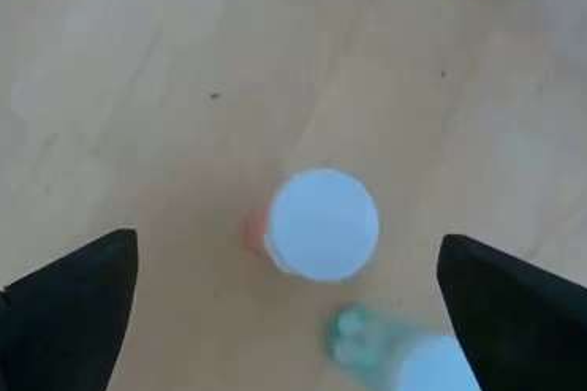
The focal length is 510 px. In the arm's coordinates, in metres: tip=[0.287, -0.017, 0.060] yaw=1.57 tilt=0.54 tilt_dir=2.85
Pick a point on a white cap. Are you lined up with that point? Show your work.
White cap: at (321, 223)
Spot straight below the gripper: (280, 259)
Offset right in the image ≈ 0.010 m
Offset up in the image ≈ 0.008 m
Image right, in the arm's axes = (cos(yaw), sin(yaw)) = (cos(1.57), sin(1.57)) = (0.001, 1.000)
Image up, in the arm's axes = (-sin(yaw), cos(yaw)) = (-1.000, 0.001)
Move = offset right * image right + offset up * image up = 0.010 * (0.001, 1.000) + 0.008 * (-1.000, 0.001) = (-0.008, 0.010) m
Target = tip + move = (0.287, -0.017) + (-0.008, 0.010) = (0.279, -0.007) m
Length of the move = sqrt((-0.008)^2 + 0.010^2) = 0.013 m
Lined up (within 0.02 m)? 0.013 < 0.02, so yes
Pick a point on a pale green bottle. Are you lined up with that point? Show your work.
Pale green bottle: at (429, 387)
Spot straight below the gripper: (280, 259)
Offset right in the image ≈ 0.036 m
Offset up in the image ≈ -0.031 m
Image right, in the arm's axes = (cos(yaw), sin(yaw)) = (cos(1.57), sin(1.57)) = (0.001, 1.000)
Image up, in the arm's axes = (-sin(yaw), cos(yaw)) = (-1.000, 0.001)
Move = offset right * image right + offset up * image up = 0.036 * (0.001, 1.000) + (-0.031) * (-1.000, 0.001) = (0.031, 0.036) m
Target = tip + move = (0.287, -0.017) + (0.031, 0.036) = (0.318, 0.019) m
Length of the move = sqrt(0.031^2 + 0.036^2) = 0.048 m
Lined up (within 0.02 m)? 0.048 >= 0.02, so no
